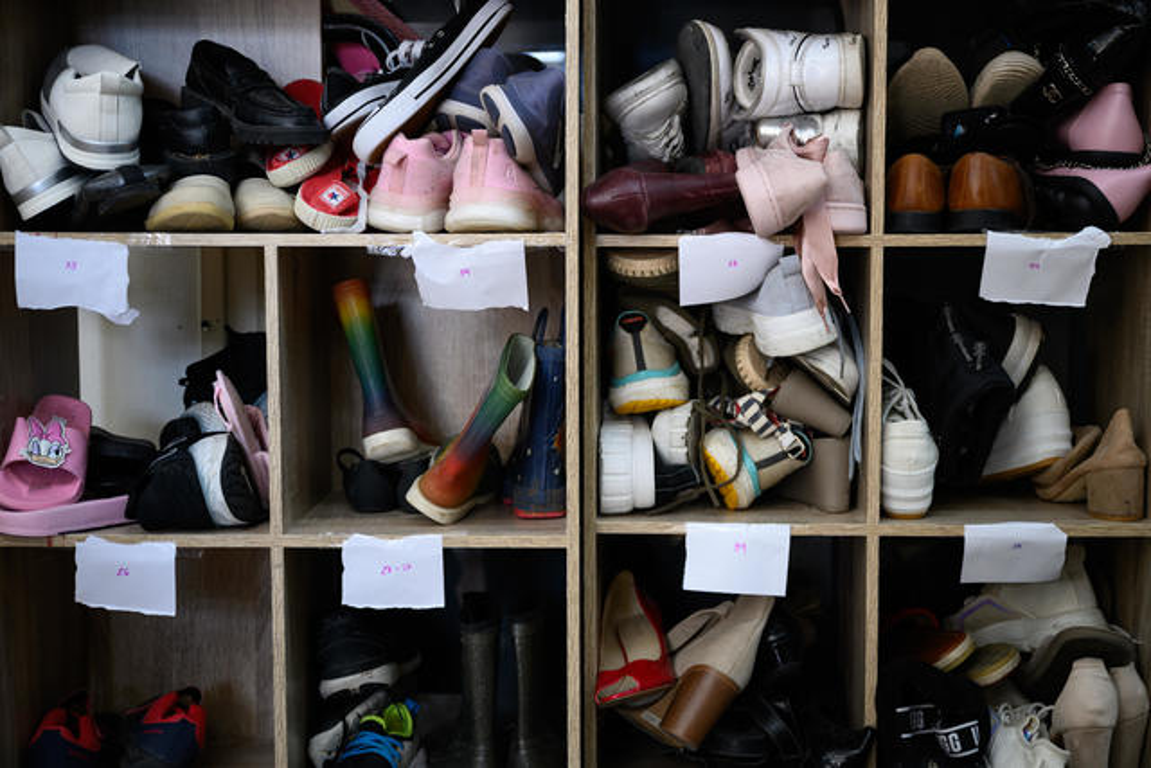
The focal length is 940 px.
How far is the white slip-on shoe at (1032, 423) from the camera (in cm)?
138.9
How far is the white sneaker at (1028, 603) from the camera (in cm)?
143.8
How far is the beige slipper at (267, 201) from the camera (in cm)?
133.8
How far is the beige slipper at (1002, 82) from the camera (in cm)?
133.5
